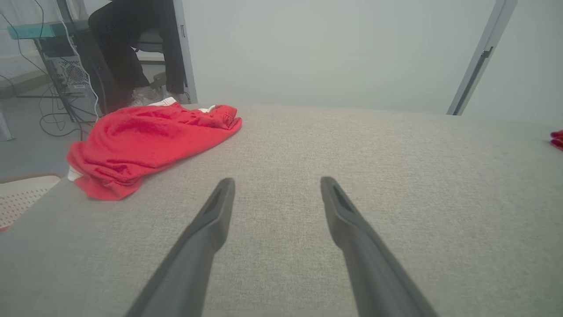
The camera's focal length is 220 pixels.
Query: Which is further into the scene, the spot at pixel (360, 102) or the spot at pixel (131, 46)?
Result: The spot at pixel (131, 46).
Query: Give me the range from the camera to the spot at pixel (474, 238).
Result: Approx. 21cm.
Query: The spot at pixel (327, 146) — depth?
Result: Approx. 33cm.
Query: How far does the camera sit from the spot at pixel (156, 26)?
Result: Approx. 105cm.
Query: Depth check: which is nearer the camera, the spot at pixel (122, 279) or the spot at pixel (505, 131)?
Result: The spot at pixel (122, 279).
